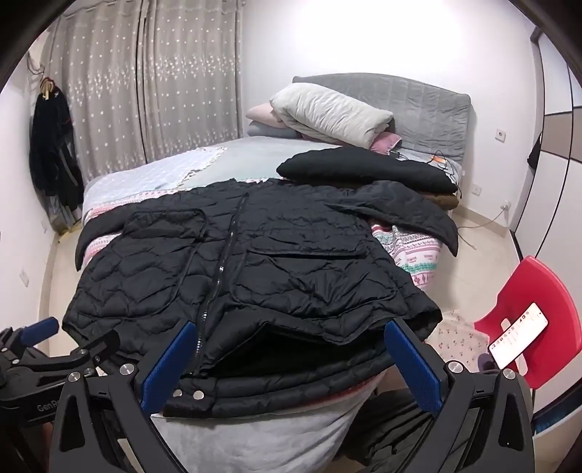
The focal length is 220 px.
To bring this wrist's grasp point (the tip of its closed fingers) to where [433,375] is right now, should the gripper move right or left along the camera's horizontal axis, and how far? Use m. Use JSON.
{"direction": "right", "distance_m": 0.055}

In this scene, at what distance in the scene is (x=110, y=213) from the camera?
21.14 inches

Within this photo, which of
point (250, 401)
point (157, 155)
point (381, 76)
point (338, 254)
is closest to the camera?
point (250, 401)

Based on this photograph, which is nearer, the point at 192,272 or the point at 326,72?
the point at 192,272

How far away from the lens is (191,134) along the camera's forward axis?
2.373m

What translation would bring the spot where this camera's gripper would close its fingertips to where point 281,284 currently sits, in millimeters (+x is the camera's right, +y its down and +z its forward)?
(-14, 2, 167)

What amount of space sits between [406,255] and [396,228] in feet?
0.354

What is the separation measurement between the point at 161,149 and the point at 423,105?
279.7 centimetres

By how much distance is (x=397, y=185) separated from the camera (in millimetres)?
659

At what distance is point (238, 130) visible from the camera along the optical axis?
285.0 centimetres

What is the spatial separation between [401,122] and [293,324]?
206.2 centimetres

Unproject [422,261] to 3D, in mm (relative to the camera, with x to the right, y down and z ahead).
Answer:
(285, 13, 431)

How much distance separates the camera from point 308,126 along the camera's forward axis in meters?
1.595

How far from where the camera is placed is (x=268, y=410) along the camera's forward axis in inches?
7.43

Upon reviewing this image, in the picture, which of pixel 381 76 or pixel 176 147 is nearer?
pixel 381 76

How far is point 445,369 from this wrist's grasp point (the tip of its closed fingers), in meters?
0.088

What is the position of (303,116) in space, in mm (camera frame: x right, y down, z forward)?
(99, -1101, 1536)

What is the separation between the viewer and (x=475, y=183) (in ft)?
4.828

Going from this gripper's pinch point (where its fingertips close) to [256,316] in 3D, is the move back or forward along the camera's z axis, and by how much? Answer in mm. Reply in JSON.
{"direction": "forward", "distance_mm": 89}

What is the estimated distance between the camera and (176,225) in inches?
18.04

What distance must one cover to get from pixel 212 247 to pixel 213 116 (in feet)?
9.585

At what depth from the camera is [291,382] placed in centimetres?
20.9

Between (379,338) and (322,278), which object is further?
(322,278)

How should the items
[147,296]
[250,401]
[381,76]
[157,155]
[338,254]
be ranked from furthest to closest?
[157,155] > [381,76] > [338,254] > [147,296] > [250,401]

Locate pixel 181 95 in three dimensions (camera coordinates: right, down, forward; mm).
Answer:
(-1347, -1969, 1994)

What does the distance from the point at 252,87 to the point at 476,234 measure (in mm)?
3234

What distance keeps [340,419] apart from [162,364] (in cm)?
22.3
